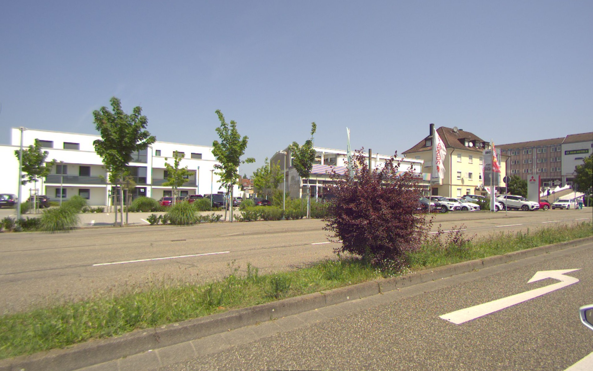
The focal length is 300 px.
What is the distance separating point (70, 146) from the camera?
40413mm

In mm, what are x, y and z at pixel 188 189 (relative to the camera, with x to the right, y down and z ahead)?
(-17611, 298, 48427)

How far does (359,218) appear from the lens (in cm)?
495

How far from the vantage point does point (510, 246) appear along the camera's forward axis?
744 centimetres

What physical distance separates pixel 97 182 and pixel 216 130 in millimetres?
33261

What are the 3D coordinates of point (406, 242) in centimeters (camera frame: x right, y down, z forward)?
(182, 89, 511)

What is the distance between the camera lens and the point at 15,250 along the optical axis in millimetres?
8129

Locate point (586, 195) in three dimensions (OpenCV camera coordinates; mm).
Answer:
(56959, 1475, 60207)

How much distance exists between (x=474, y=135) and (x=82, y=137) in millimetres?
67077

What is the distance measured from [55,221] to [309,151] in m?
12.3

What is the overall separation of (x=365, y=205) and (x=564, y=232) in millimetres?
8975

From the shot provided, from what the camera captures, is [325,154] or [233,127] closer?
[233,127]

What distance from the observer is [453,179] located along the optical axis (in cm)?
5126

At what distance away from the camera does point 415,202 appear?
5021 mm

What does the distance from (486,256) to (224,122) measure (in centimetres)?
1324

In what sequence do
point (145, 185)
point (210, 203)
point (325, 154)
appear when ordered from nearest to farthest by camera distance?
point (210, 203) < point (325, 154) < point (145, 185)

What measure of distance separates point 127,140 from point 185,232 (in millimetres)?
4608

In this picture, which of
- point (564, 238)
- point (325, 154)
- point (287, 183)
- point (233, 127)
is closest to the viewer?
point (564, 238)

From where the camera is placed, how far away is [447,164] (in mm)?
50426

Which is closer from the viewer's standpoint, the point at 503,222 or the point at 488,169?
the point at 503,222

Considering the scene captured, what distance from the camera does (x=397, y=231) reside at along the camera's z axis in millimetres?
5059

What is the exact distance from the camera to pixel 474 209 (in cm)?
2819

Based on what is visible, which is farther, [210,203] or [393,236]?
[210,203]
